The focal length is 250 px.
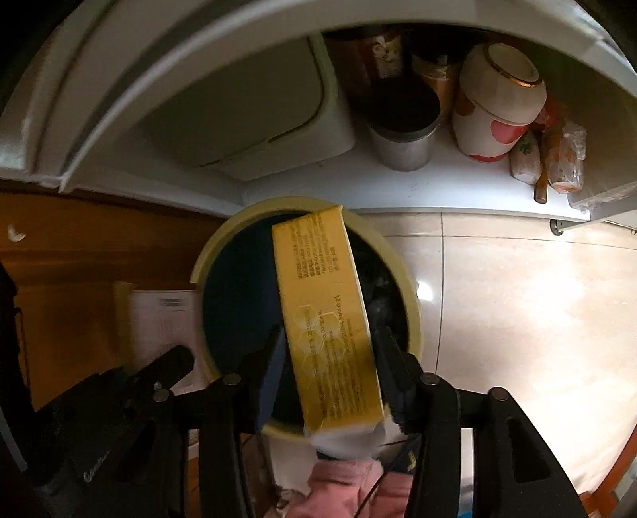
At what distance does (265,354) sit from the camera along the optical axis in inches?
3.61

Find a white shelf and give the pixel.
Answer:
(457, 187)

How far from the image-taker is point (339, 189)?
0.342 m

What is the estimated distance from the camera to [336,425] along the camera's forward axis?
0.099 metres

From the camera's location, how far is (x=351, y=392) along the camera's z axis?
0.103 meters

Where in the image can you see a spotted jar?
(497, 104)

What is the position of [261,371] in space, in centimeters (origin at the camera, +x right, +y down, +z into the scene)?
(-2.4, 3.6, 8.1)

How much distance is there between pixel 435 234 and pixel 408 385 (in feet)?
1.169

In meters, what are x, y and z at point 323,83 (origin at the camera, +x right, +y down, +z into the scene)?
(-0.005, -0.152, 0.159)

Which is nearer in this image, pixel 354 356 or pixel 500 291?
pixel 354 356

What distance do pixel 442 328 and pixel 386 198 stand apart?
9.75 inches

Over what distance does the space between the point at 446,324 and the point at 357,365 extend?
35.4 cm

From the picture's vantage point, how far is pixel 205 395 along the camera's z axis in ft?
0.204

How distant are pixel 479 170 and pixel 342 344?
0.323m

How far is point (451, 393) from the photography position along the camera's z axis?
6.4 centimetres

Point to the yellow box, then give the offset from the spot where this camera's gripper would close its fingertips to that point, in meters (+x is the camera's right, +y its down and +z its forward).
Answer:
(330,311), offset (-0.001, -0.017, -0.015)

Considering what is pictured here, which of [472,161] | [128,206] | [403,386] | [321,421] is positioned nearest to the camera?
[403,386]

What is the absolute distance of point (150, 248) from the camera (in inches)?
10.02

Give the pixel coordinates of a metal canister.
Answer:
(402,132)

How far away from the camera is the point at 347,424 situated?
0.324 ft

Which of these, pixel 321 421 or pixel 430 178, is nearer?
pixel 321 421
